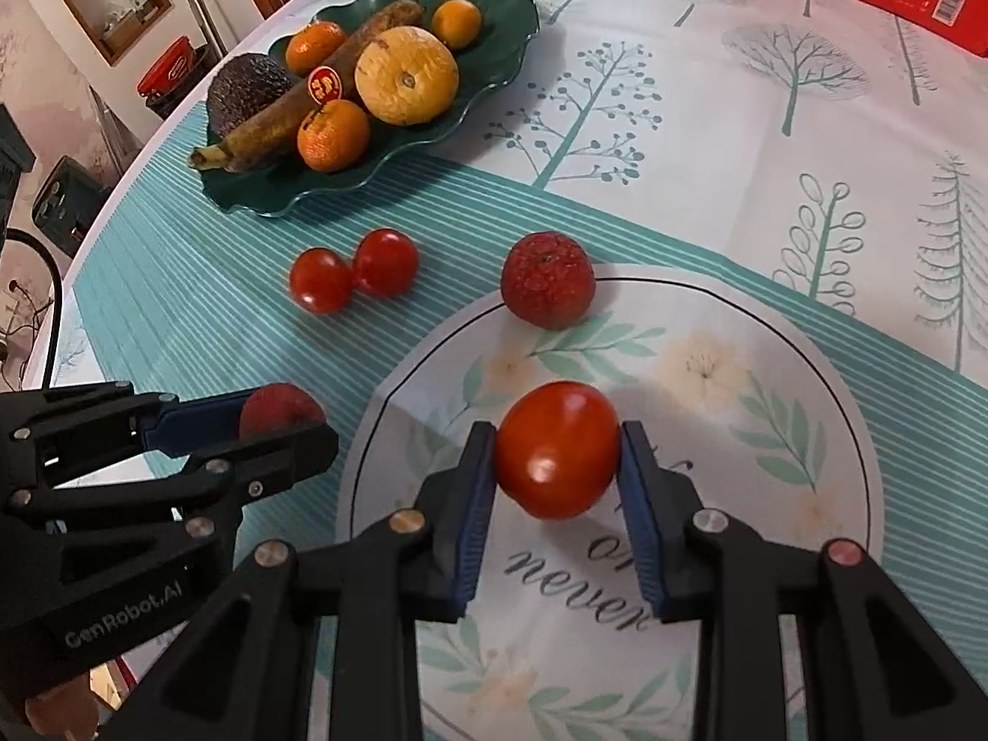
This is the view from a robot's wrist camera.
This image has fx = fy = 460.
<question>After turning the picture upside down, would the red tomato at (560, 436) end up nearer the bottom edge than the darker red fruit at (547, 281)?</question>
<answer>No.</answer>
<question>Scanning this photo from bottom to top, which do you reach first, the red tomato at (560, 436) or the darker red fruit at (547, 281)?</question>
<answer>The red tomato.</answer>
